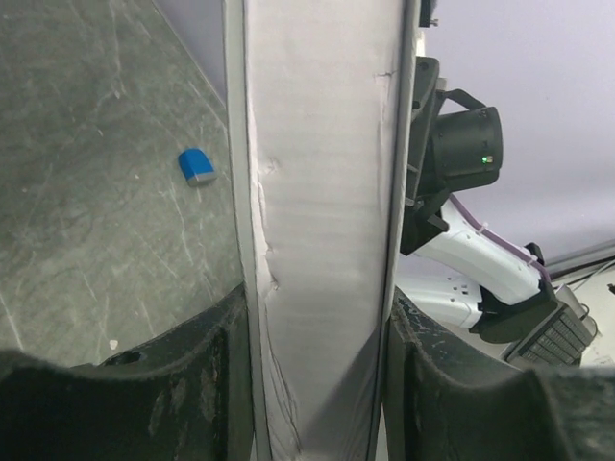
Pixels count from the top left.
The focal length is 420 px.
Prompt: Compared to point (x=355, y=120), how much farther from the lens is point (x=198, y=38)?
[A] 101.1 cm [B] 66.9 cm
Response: B

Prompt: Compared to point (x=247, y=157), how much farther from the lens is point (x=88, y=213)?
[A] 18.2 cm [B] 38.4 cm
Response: B

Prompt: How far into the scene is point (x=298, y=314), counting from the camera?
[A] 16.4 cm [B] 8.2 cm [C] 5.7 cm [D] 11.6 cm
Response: D

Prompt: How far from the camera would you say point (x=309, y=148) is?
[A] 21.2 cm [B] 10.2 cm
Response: B

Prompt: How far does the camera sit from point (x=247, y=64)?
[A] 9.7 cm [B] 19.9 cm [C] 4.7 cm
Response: A

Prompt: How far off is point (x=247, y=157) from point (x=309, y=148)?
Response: 1.6 cm.

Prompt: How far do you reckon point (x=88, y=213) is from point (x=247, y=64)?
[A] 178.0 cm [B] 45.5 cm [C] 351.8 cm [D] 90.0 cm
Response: B

